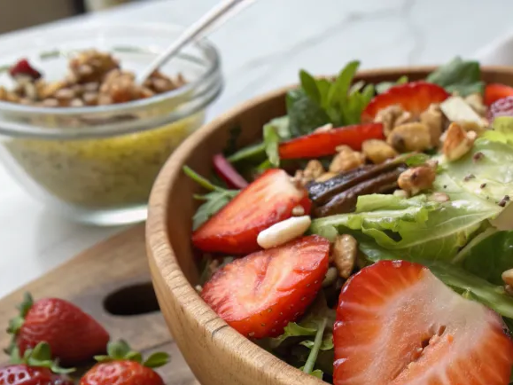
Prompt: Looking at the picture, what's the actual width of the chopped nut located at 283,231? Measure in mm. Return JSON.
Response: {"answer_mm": 6}

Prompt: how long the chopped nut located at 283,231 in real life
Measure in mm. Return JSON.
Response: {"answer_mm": 16}

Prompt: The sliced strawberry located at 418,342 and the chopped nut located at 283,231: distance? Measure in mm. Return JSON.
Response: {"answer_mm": 54}

